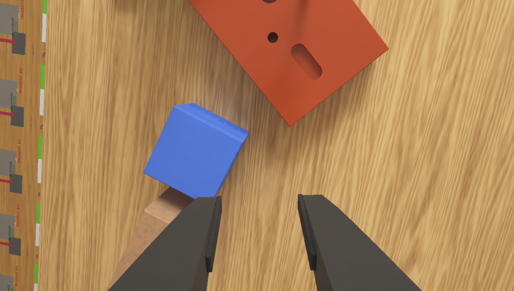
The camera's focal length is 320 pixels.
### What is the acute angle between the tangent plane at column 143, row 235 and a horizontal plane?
Approximately 0 degrees

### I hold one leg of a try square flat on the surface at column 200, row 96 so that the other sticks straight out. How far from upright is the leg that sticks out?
Approximately 0 degrees

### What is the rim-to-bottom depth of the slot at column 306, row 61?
Approximately 0.004 m

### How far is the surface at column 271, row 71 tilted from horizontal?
Approximately 0 degrees

